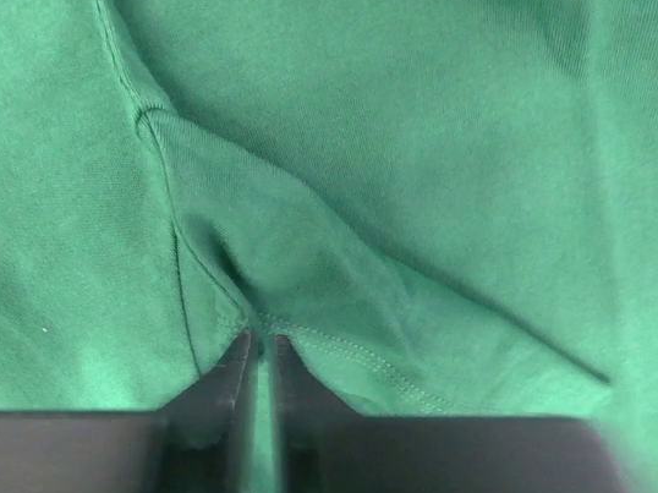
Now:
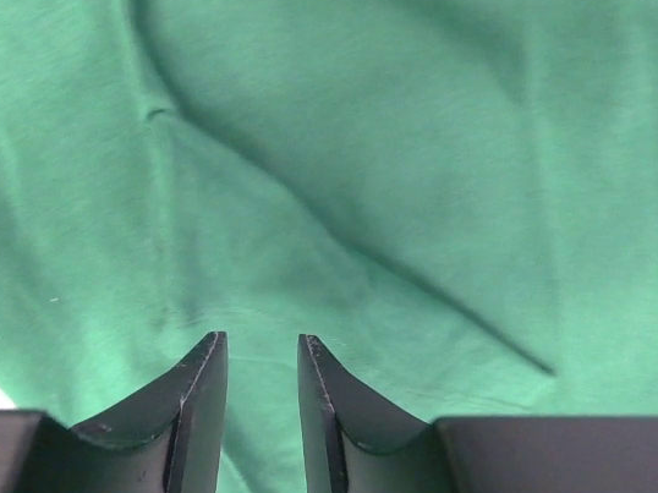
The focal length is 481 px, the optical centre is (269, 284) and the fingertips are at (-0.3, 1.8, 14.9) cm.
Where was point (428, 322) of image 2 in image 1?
[474, 333]
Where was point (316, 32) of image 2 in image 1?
[333, 3]
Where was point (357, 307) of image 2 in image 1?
[395, 319]
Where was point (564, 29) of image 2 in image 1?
out of view
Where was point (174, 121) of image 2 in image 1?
[169, 120]
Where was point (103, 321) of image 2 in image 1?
[101, 350]
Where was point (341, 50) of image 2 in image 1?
[363, 25]
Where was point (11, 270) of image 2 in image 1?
out of view
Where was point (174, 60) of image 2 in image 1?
[164, 48]
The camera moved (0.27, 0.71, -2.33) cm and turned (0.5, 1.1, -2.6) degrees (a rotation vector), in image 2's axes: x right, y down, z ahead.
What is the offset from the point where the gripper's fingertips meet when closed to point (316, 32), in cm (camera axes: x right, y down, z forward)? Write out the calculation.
Same point in image 1: (333, 3)
Lens distortion: small
With the camera's turn undone = (333, 3) rotated by (-0.5, -1.1, 2.6) degrees = (336, 12)
Shift in x = 336 - 316 = 20 px
Pixels from centre = 336 - 269 = 67 px
Depth = (focal length × move right - pixels from centre × move ahead) / shift = (481 × 0.27 - 67 × (-2.33)) / 20 = (129.87 - (-156.11)) / 20 = 285.98 / 20 = 14.3 cm
Right of the camera = (x - centre x) × depth / focal length = (316 - 269) × 14.3 / 481 = 1.4 cm
Down from the camera = (y - centre y) × depth / focal length = (32 - 284) × 14.3 / 481 = -7.5 cm
Offset = (right, down, depth) - fingertips = (1.4, -7.5, 14.3) - (-0.3, 1.8, 14.9) = (1.7, -9.3, -0.6) cm
Between the fingers? no
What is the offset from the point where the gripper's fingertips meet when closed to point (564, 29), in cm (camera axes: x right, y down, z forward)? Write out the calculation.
Same point in image 1: out of view, so can't triangulate
Depth by eye ≈ 15.5 cm
Right of the camera = (x - centre x) × depth / focal length = (564 - 269) × 15.5 / 481 = 9.5 cm
Down from the camera = (y - centre y) × depth / focal length = (29 - 284) × 15.5 / 481 = -8.2 cm
Offset = (right, down, depth) - fingertips = (9.5, -8.2, 15.5) - (-0.3, 1.8, 14.9) = (9.8, -10.0, 0.6) cm
Between the fingers? no
